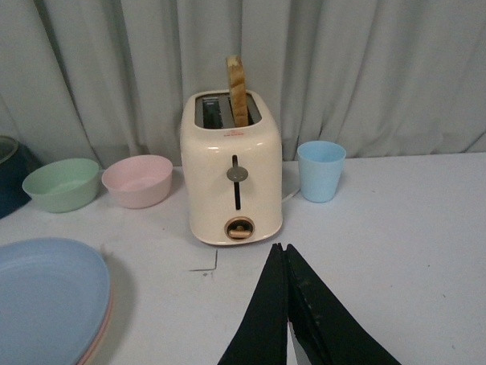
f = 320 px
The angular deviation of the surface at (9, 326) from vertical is 89 degrees.
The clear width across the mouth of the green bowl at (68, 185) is 0.104 m.
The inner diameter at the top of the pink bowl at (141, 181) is 0.107 m.
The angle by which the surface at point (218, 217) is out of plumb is 7 degrees.
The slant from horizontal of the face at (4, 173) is 86 degrees.
